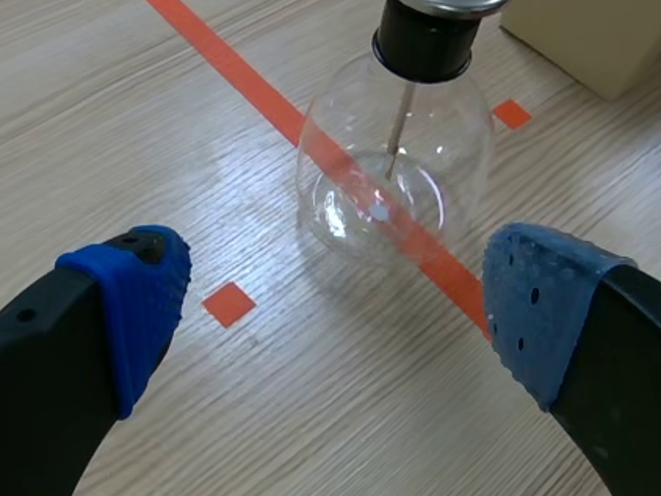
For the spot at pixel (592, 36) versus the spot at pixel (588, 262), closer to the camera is the spot at pixel (588, 262).
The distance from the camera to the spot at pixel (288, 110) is 384 millimetres.
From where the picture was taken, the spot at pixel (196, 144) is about 365 millimetres away.
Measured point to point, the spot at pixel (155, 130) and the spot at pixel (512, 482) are 271 millimetres apart.
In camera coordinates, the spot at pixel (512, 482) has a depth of 280 millimetres.
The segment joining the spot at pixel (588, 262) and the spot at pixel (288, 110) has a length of 300 millimetres.
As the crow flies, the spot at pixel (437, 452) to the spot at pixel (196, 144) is 217 millimetres.
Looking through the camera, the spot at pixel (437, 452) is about 284 millimetres away.
